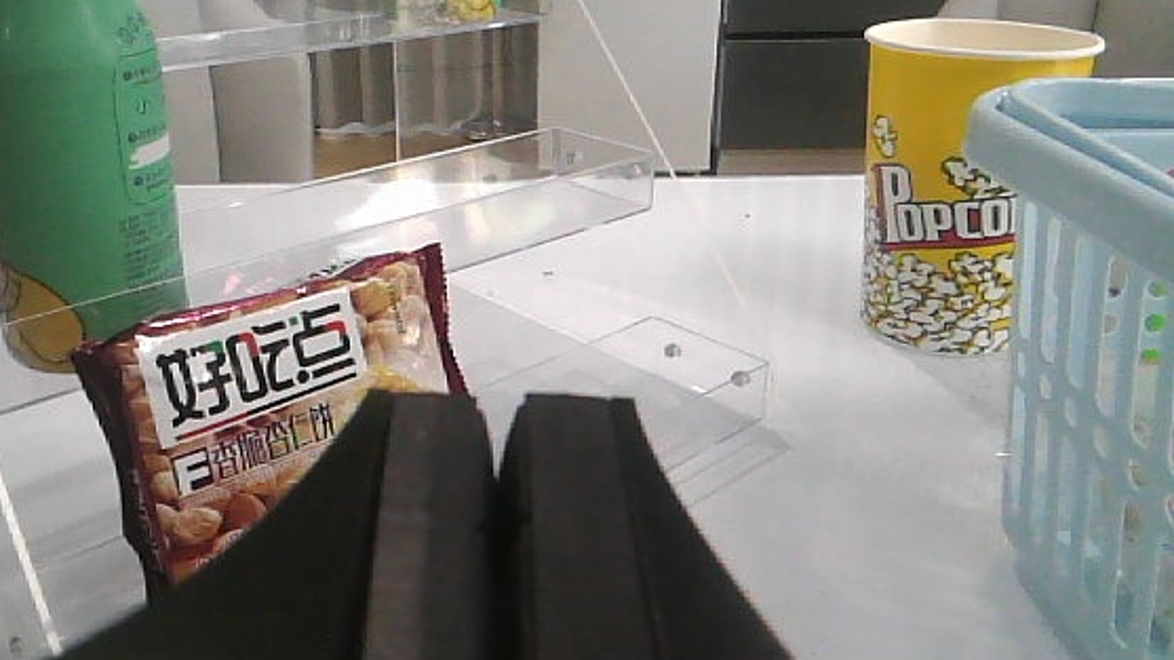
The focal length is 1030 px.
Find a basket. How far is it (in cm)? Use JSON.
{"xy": [1082, 148], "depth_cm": 31.6}
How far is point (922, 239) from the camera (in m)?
0.576
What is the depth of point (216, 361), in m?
0.348
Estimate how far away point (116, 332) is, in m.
0.365
